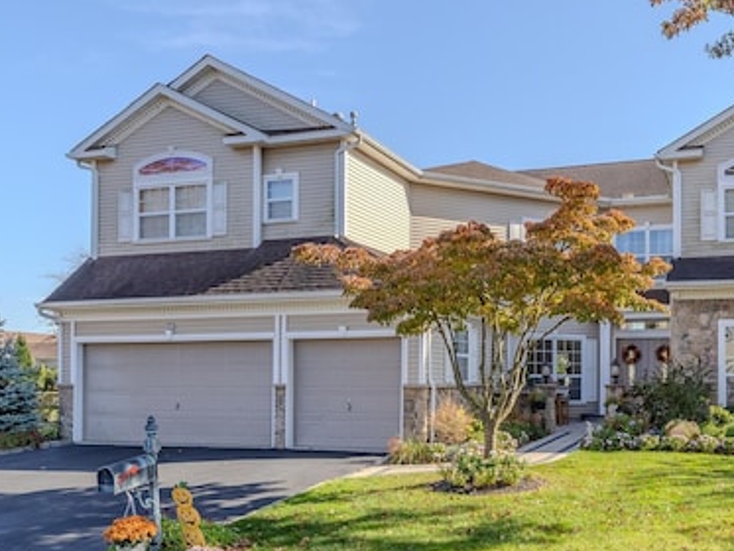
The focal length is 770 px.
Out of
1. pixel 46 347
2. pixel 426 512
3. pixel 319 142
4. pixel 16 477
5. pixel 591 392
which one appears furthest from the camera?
pixel 46 347

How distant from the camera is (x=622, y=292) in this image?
34.4ft

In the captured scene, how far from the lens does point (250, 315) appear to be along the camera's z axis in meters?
16.9

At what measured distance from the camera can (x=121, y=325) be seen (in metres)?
18.2

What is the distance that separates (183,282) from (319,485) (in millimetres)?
7159

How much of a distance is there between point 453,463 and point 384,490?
116 centimetres

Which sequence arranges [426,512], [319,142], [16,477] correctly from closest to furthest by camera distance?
[426,512], [16,477], [319,142]

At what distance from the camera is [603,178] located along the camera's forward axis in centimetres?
2536

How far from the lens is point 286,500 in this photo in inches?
428

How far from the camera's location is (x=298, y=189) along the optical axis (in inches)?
688

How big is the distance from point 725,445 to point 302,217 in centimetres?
986

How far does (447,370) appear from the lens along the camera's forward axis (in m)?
16.7

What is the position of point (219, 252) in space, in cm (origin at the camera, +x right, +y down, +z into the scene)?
(-334, -53, 1805)

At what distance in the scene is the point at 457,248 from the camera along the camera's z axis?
33.1 feet

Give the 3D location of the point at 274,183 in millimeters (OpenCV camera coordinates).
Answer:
(-2074, -2093, 17779)

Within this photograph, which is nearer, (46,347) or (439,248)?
(439,248)

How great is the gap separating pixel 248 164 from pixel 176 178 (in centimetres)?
194

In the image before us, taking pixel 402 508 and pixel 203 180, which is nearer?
pixel 402 508

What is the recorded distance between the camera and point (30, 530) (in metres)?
10.2

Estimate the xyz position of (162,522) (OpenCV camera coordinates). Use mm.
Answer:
(-2087, 2545, 8244)

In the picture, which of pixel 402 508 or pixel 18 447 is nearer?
pixel 402 508

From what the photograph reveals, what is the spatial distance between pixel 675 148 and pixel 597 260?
32.0 feet

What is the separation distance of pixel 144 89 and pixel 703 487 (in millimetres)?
15003
